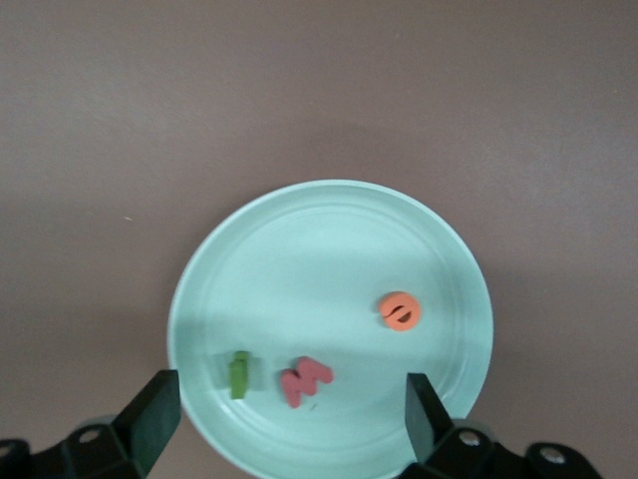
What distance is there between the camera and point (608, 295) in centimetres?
26.9

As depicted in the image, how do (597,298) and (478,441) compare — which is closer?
(478,441)

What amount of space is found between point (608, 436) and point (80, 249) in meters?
0.393

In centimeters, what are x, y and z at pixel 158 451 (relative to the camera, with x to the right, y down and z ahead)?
(-5.6, 7.1, 13.0)

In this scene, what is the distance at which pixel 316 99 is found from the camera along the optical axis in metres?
0.242

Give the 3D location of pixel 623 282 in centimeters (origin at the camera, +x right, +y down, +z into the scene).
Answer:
(21.3, 2.9, 26.9)

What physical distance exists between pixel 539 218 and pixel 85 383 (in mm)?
325

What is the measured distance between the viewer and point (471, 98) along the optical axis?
0.247 metres

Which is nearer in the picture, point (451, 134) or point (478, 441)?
point (478, 441)

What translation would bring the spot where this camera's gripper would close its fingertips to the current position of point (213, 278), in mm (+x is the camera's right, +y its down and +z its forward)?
(-56, -36, 74)

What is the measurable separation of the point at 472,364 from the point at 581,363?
0.308 feet

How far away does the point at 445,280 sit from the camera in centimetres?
24.8

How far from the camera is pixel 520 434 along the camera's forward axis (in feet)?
0.911

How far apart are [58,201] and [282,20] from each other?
7.06 inches

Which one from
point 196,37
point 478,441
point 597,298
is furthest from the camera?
point 597,298

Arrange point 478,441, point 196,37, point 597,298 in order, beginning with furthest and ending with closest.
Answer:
1. point 597,298
2. point 196,37
3. point 478,441

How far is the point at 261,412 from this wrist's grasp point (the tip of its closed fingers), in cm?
11.2

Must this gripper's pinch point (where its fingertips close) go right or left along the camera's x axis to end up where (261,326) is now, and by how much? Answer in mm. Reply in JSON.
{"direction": "left", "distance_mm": 28}

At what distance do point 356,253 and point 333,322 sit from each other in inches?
1.90

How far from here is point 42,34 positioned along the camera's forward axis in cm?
22.8

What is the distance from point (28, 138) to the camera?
234mm

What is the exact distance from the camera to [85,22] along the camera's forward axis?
0.749ft

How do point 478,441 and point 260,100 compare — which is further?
point 260,100

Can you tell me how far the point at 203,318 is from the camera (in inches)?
9.53

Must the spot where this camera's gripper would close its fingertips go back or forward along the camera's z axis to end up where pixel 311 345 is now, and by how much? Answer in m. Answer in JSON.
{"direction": "forward", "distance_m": 0.092}

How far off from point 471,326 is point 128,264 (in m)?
0.224

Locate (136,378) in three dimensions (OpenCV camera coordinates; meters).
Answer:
(-0.124, 0.092, 0.257)
